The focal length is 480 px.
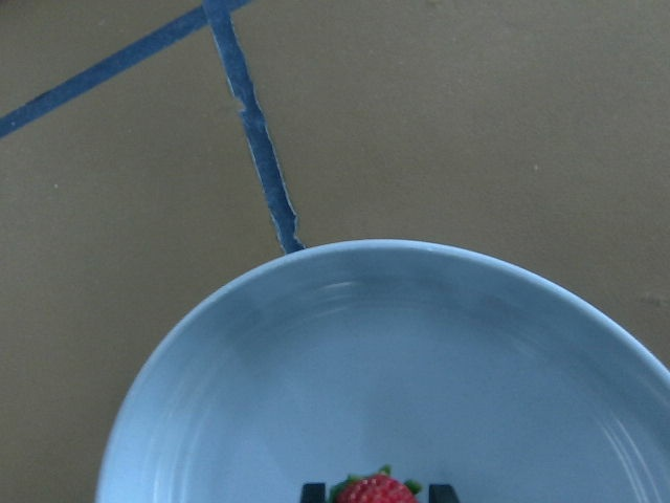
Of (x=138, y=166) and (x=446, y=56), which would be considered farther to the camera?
(x=138, y=166)

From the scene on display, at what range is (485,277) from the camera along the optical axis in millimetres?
142

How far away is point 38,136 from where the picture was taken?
0.737ft

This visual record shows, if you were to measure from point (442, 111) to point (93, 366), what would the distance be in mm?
176

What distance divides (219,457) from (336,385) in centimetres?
5.3

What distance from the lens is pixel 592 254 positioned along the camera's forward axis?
15.5cm

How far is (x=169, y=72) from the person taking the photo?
0.207 meters

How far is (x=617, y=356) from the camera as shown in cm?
13.1

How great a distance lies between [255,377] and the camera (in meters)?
0.177

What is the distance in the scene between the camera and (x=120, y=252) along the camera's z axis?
0.207 metres

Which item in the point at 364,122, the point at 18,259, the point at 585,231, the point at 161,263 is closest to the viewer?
the point at 585,231

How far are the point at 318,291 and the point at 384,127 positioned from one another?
66 mm

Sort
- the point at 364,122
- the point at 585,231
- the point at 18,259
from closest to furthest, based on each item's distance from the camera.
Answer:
the point at 585,231 → the point at 364,122 → the point at 18,259

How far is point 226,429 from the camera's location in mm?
179

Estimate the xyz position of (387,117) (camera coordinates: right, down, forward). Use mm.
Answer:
(19, -49, 179)

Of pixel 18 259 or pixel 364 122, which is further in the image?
pixel 18 259

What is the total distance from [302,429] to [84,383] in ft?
0.334

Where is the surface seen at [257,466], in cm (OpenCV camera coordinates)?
(-2.9, 7.9, 17.7)

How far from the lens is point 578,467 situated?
5.80 inches

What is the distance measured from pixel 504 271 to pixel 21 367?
211 millimetres

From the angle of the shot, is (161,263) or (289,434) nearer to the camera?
(289,434)

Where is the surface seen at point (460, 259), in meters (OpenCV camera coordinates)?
(0.036, 0.003, 0.142)

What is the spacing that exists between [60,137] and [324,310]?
0.496 feet
